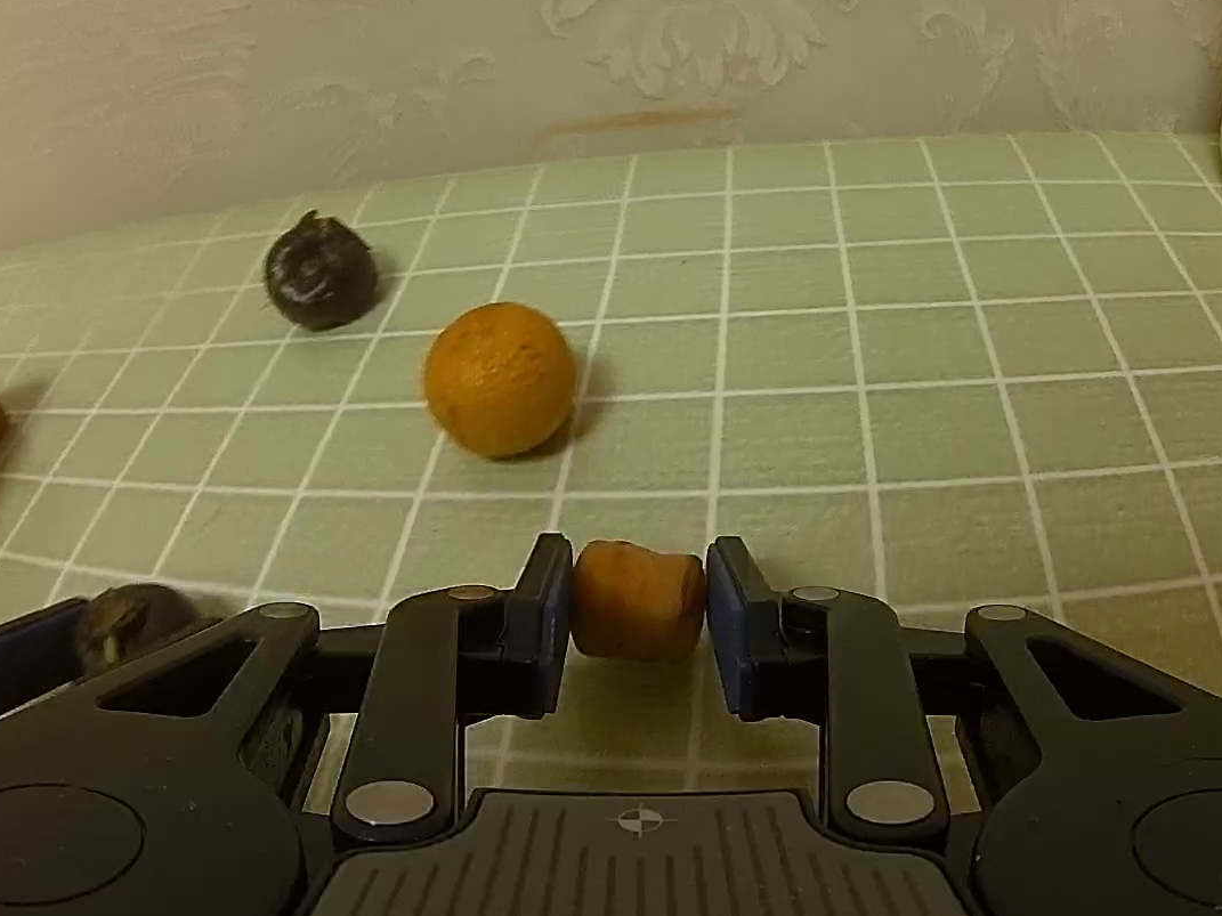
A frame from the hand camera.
**Question:** Determine the physical width of the orange near (499, 369). Answer in millimeters. Just the number.
**Answer:** 38

**Question:** how far between the orange near (499, 369) and the dark fruit near (321, 270)
Answer in millimeters. Just the number.
**Answer:** 110

**Question:** What's the distance to the orange near (499, 369) from the camera position? Answer in millimeters. Just the number.
**Answer:** 201

